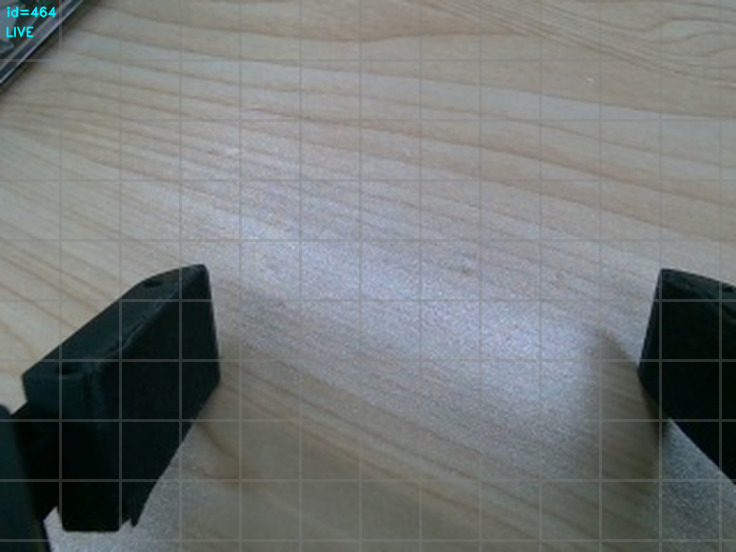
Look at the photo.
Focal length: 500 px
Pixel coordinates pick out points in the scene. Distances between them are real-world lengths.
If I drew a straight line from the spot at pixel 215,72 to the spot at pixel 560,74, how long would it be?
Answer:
roughly 0.09 metres
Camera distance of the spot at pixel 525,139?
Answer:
roughly 0.12 metres
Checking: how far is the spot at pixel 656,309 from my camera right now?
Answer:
roughly 0.08 metres
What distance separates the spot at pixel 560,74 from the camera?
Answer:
roughly 0.13 metres
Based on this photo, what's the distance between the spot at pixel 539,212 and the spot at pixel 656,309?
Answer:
roughly 0.04 metres
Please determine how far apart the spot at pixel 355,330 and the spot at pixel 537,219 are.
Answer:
roughly 0.05 metres
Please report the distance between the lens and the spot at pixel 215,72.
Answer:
roughly 0.14 metres
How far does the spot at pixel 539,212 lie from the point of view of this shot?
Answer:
roughly 0.11 metres
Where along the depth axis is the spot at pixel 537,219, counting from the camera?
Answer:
roughly 0.11 metres
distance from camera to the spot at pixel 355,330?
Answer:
roughly 0.10 metres
